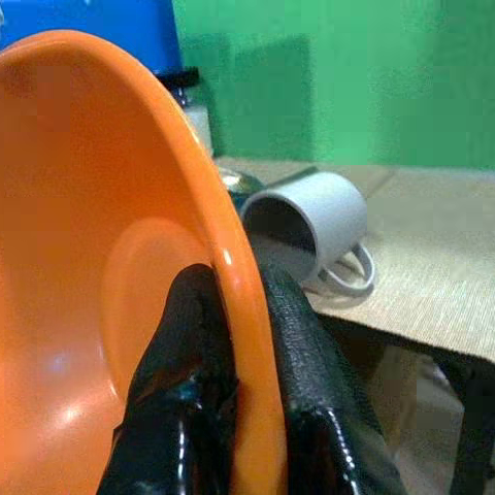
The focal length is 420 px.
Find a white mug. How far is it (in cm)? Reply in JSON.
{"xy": [312, 229], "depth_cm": 32.7}
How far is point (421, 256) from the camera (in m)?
0.377
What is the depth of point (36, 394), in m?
0.189
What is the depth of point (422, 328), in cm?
29.9
